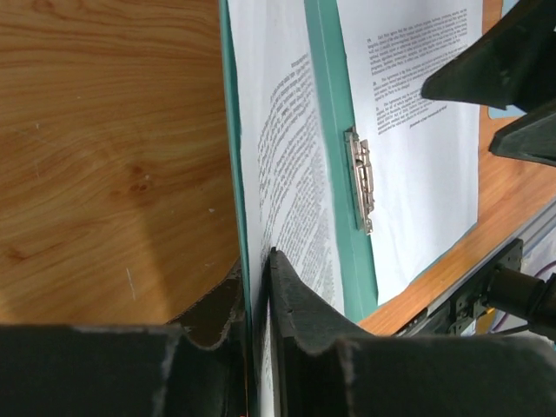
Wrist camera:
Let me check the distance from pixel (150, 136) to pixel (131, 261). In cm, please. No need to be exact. ~8 centimetres
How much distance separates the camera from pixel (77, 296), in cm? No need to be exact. Somewhere near 22 centimetres.
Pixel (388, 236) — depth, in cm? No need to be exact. 39 centimetres from the camera.
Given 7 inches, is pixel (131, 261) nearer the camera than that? no
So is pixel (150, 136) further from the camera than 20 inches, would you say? no
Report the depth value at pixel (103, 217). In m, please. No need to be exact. I'd estimate 0.22 metres.
